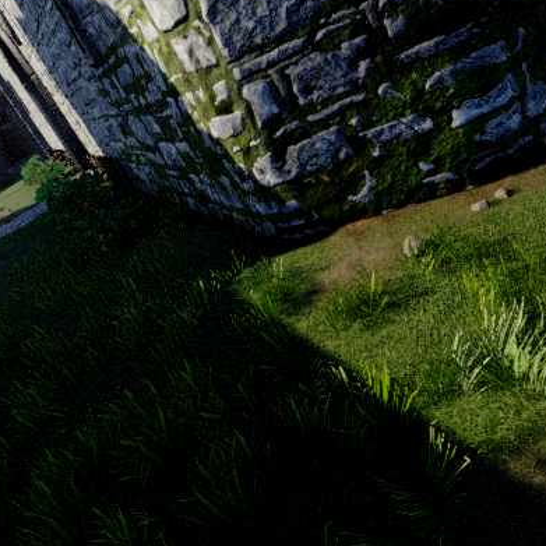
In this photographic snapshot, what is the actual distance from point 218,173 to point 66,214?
7868 millimetres

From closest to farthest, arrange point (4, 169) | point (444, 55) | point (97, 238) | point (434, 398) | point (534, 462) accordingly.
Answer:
point (534, 462), point (434, 398), point (444, 55), point (97, 238), point (4, 169)

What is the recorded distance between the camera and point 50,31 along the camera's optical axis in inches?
430

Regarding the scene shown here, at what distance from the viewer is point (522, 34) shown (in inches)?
211

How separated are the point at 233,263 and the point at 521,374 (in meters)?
4.44

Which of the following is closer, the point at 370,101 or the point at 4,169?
the point at 370,101

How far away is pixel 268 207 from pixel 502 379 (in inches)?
161

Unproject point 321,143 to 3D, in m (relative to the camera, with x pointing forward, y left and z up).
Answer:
(5.92, -0.59, 1.61)

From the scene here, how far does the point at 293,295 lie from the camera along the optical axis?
556cm

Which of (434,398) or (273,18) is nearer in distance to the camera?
(434,398)

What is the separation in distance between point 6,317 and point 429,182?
8.70m

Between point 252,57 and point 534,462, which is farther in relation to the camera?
point 252,57

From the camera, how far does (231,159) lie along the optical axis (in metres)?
6.64

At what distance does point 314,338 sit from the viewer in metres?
4.74

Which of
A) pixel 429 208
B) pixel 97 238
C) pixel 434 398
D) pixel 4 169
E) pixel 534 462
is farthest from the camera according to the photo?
pixel 4 169

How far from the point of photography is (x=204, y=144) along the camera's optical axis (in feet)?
23.4

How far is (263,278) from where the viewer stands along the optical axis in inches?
232

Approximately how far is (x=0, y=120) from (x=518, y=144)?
45980 mm

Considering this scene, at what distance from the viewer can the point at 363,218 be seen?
21.0 ft

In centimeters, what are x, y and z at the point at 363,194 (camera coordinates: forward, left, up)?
(622, -118, 101)

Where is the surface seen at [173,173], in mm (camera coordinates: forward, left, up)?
(9587, 2146, 2077)

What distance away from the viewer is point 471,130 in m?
5.59

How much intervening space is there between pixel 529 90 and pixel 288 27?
288 centimetres
